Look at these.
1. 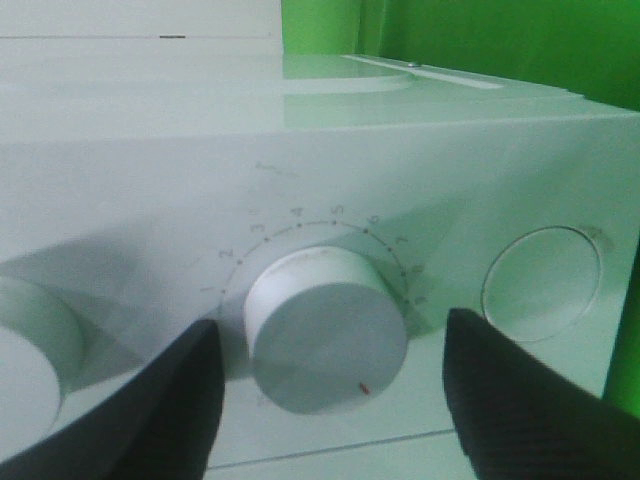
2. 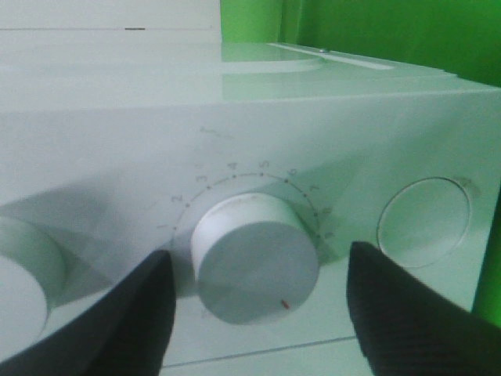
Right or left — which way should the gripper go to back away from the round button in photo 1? left
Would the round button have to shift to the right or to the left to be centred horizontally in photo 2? left
